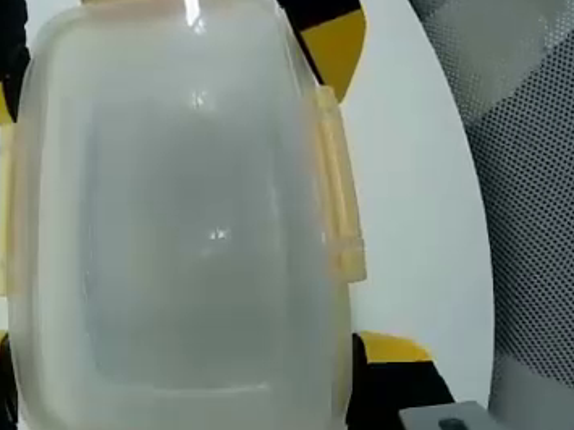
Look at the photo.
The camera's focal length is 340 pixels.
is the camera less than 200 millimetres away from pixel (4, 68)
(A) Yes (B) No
A
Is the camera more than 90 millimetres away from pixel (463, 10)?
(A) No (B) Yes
B
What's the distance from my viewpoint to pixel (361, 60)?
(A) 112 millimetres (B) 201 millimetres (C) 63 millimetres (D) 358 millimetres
B
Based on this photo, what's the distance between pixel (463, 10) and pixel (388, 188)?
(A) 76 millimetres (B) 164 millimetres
B
